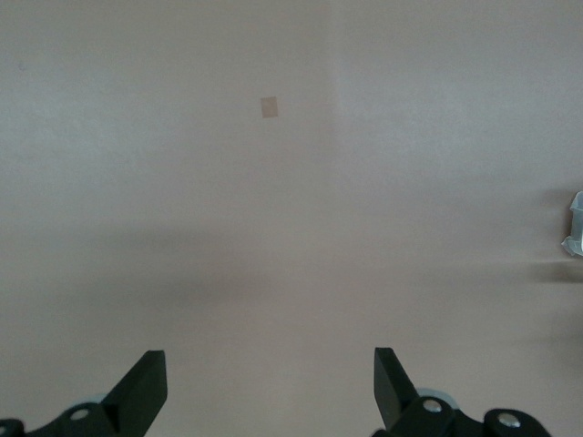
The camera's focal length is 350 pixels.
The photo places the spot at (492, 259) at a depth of 22.3 inches.
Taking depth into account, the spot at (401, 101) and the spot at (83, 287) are 22.9 inches apart.
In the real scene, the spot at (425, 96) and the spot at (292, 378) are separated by 19.6 inches, point to point.
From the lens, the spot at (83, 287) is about 22.4 inches away.
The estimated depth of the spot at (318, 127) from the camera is 21.0 inches.
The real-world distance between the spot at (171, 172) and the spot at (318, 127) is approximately 9.2 inches.
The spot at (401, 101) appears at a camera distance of 20.8 inches.
